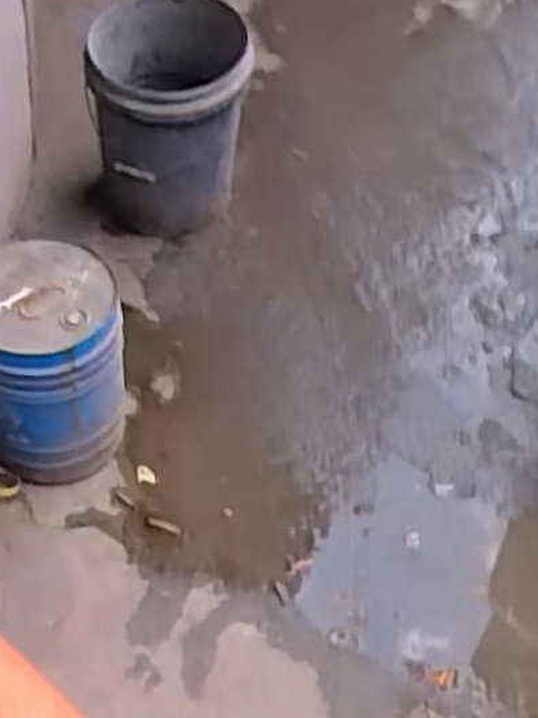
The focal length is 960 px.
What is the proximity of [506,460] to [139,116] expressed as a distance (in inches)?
39.14

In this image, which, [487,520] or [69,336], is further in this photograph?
[487,520]

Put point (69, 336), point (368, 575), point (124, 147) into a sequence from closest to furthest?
point (69, 336)
point (368, 575)
point (124, 147)

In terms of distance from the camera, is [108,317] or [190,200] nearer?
[108,317]

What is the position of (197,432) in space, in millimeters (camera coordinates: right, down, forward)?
(-144, 149, 1934)

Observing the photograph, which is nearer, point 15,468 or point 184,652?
point 184,652

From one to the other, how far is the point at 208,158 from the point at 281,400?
509 millimetres

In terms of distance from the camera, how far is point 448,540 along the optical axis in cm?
183.0

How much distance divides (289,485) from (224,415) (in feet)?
0.657

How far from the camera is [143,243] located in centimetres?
220.8

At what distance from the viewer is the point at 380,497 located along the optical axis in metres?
1.882

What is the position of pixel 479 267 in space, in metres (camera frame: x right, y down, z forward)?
(0.456, -0.189, 2.253)

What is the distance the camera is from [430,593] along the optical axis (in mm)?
1750

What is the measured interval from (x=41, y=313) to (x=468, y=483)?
2.918ft

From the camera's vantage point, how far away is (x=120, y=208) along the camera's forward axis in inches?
87.64

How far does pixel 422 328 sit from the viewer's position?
2.137 metres

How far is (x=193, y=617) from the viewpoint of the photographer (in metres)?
1.677

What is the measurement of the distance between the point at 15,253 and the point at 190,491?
557 mm

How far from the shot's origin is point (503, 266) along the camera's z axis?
2.260 m

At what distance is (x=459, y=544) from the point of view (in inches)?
71.65

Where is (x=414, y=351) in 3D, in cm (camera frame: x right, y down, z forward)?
(30.0, -0.8, 209.2)

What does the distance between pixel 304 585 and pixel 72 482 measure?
48.2 cm

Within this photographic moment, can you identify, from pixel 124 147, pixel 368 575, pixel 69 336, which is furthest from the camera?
pixel 124 147
